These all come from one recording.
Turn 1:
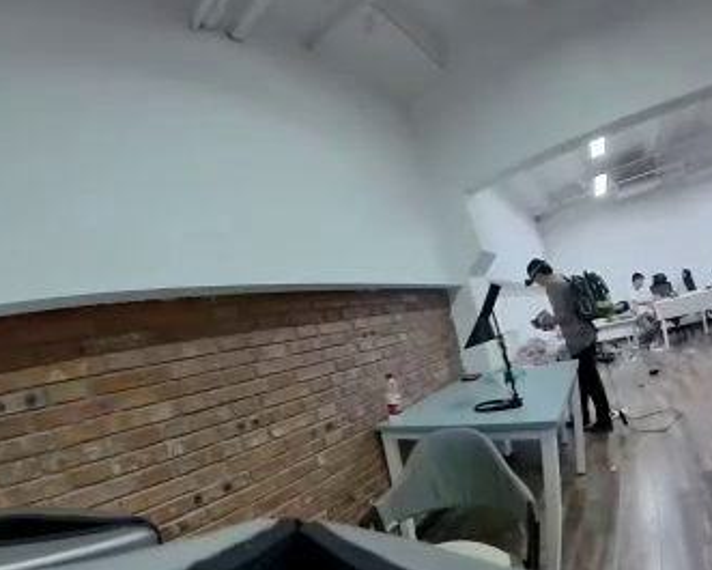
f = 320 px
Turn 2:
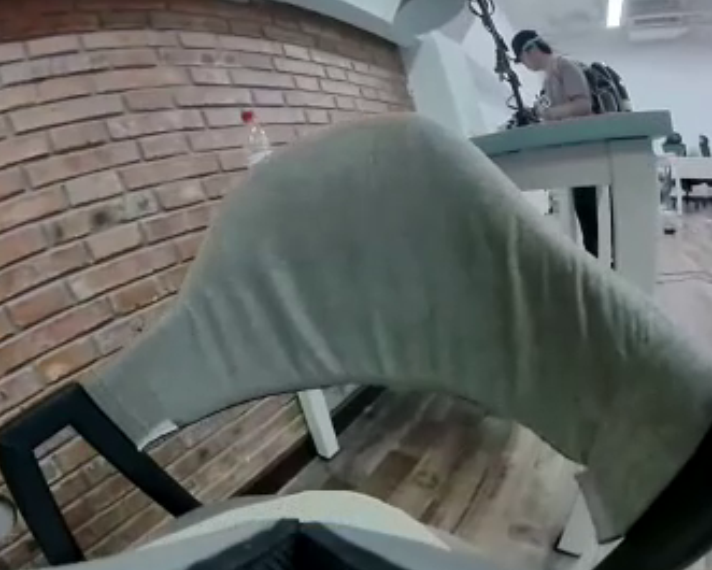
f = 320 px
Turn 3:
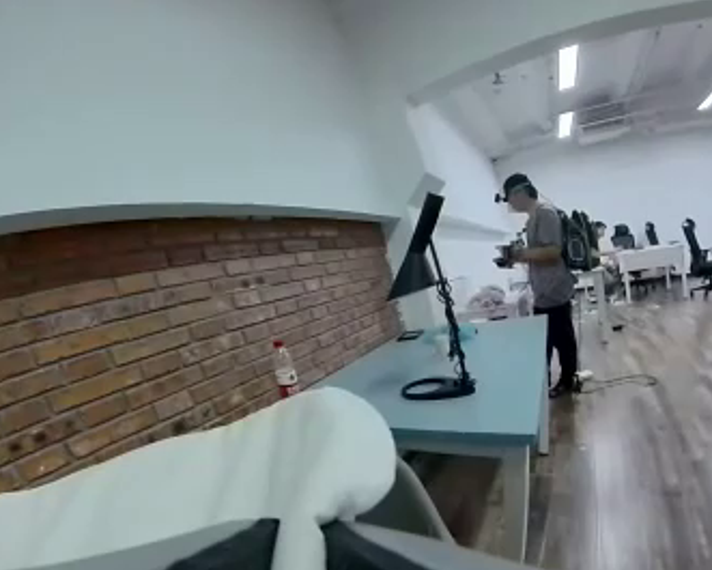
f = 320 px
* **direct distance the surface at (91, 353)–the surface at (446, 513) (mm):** 1531
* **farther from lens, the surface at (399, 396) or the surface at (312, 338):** surface at (312, 338)
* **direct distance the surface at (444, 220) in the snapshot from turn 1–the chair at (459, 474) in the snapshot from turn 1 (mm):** 1945
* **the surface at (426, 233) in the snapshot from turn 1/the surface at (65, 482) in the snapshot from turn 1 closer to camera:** surface at (65, 482) in the snapshot from turn 1
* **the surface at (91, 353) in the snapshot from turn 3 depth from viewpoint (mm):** 592
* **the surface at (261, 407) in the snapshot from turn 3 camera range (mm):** 977
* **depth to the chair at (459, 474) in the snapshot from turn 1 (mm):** 961
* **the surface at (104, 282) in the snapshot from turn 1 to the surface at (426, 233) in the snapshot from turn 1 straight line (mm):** 1936
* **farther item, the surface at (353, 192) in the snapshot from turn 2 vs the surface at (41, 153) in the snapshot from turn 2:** surface at (41, 153) in the snapshot from turn 2
